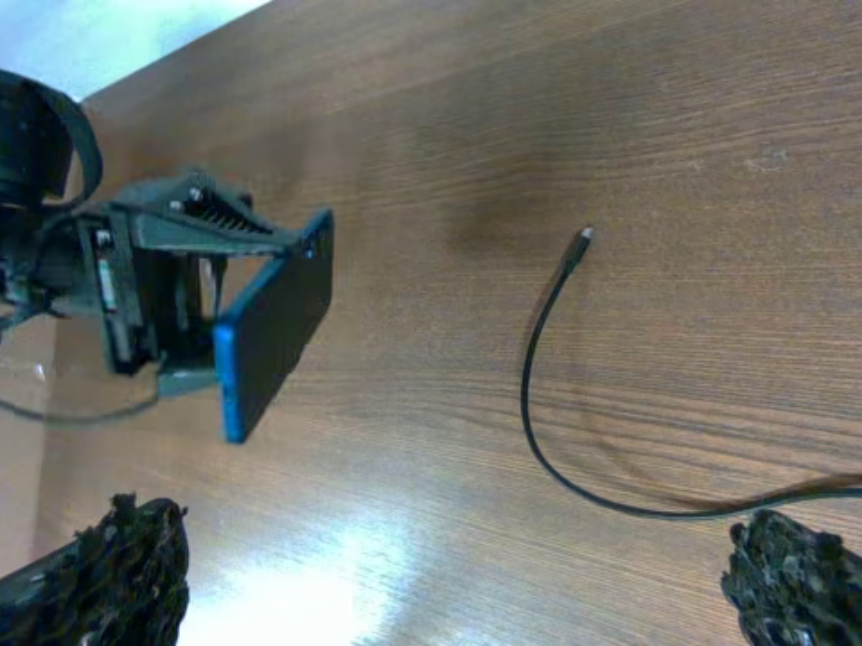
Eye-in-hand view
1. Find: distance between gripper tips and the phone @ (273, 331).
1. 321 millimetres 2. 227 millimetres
2
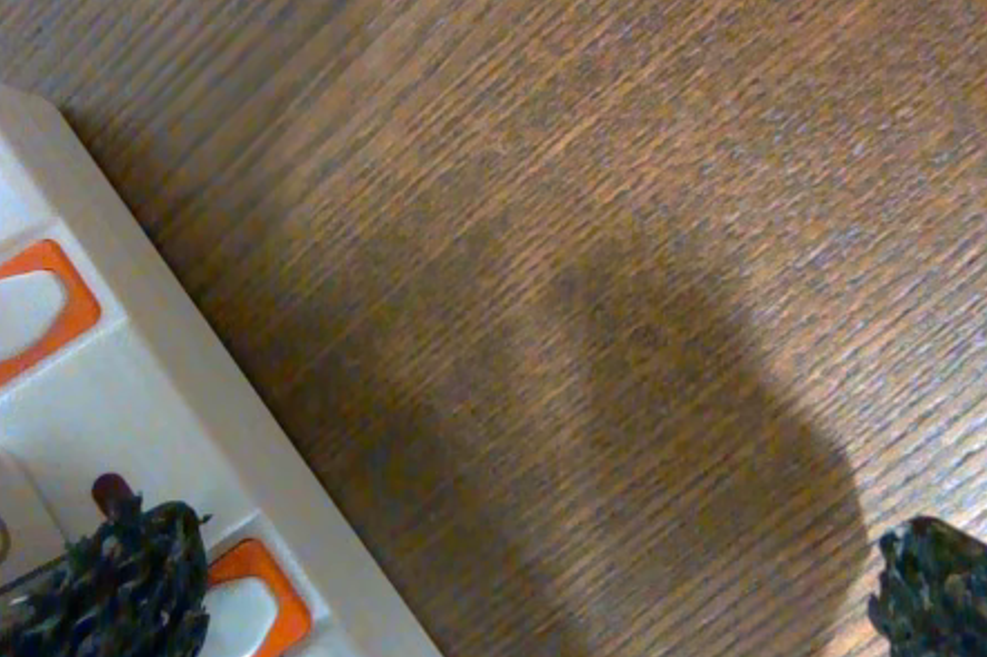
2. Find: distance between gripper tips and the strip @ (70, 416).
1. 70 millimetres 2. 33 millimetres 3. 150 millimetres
1
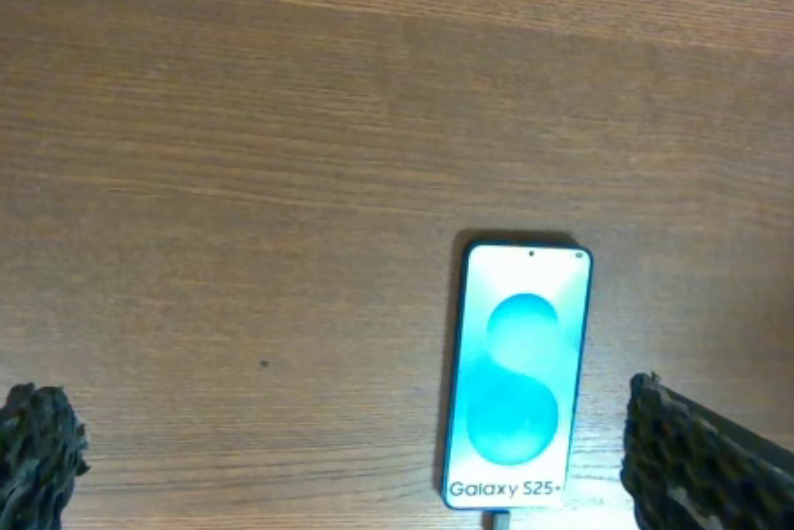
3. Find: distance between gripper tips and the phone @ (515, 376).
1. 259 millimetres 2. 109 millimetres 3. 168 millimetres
1
